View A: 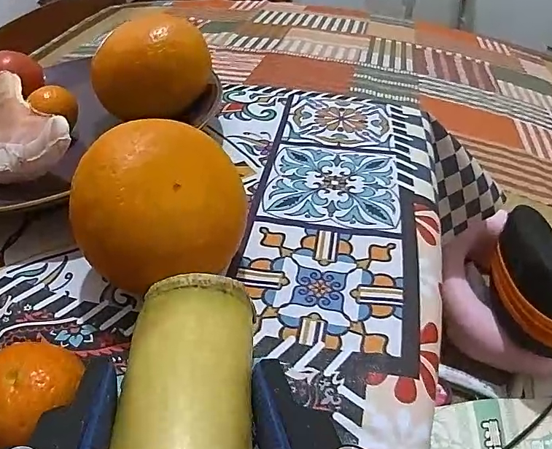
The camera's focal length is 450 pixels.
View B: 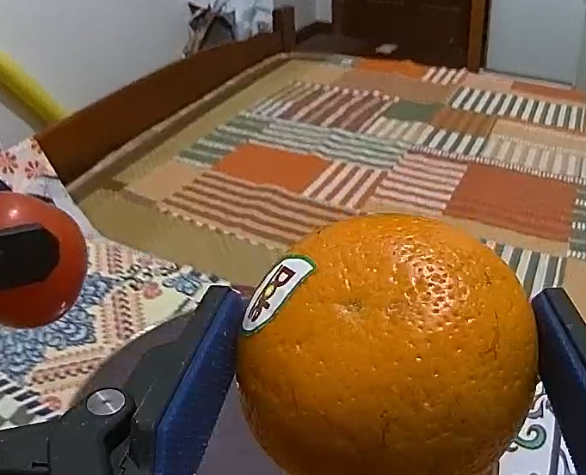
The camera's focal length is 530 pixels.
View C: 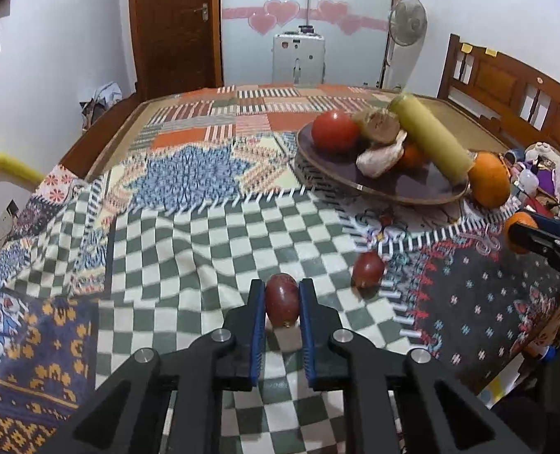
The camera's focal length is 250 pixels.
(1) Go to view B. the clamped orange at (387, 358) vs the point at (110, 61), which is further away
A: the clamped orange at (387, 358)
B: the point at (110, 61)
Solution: B: the point at (110, 61)
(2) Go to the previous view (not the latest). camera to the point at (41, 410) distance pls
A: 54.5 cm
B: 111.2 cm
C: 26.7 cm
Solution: C: 26.7 cm
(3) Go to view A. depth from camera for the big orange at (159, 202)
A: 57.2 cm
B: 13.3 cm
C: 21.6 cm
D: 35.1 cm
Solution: B: 13.3 cm
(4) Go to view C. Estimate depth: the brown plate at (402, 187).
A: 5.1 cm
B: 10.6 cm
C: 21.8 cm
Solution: C: 21.8 cm
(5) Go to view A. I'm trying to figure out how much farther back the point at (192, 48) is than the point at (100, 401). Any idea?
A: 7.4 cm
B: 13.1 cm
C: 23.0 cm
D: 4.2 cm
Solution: B: 13.1 cm
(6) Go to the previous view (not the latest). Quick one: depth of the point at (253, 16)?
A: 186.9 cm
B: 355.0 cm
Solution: A: 186.9 cm
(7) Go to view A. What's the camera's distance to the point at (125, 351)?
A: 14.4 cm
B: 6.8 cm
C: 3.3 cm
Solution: A: 14.4 cm
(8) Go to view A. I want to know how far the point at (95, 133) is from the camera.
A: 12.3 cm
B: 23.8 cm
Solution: B: 23.8 cm
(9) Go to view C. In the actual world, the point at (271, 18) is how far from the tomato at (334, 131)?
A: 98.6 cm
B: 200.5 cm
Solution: B: 200.5 cm
